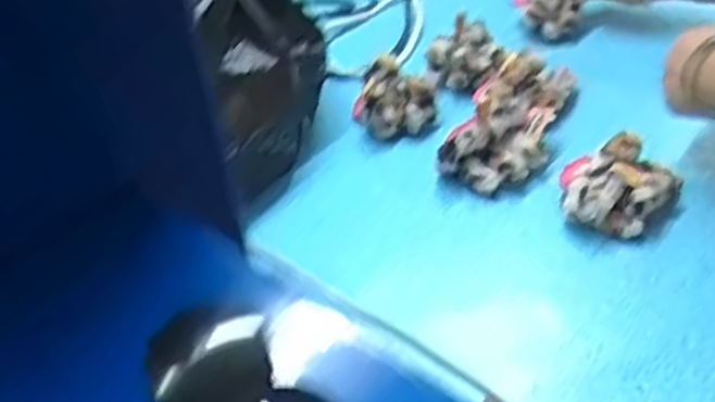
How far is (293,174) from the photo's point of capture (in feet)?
2.369

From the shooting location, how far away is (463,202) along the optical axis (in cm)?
67.7

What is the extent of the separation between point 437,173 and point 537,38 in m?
0.282

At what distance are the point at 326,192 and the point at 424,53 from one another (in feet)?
0.679

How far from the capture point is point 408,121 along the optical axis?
0.756 m

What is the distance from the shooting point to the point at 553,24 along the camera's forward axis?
0.876 m

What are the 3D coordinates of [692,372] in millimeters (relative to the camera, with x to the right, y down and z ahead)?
(219, 112, 499)

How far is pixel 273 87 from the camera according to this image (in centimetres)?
68.0

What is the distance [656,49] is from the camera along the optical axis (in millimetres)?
795

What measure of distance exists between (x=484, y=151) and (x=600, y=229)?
5.09 inches

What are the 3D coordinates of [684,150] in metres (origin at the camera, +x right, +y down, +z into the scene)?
(0.280, -0.043, 0.656)

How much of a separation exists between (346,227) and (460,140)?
0.421 ft

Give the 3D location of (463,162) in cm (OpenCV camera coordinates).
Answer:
(9.6, -3.5, 69.2)

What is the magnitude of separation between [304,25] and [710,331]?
43.8 cm

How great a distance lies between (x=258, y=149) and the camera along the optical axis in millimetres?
662

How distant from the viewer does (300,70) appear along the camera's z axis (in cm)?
71.0

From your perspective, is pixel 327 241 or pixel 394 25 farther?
pixel 394 25

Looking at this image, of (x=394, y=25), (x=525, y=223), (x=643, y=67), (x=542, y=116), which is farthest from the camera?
(x=394, y=25)

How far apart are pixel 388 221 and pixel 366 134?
123 mm

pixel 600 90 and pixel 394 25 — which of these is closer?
pixel 600 90

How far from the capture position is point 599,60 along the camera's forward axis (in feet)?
2.695

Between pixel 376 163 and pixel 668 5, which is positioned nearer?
pixel 376 163

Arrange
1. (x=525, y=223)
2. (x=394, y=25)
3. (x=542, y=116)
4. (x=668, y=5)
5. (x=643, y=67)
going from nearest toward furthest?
(x=525, y=223)
(x=542, y=116)
(x=643, y=67)
(x=668, y=5)
(x=394, y=25)
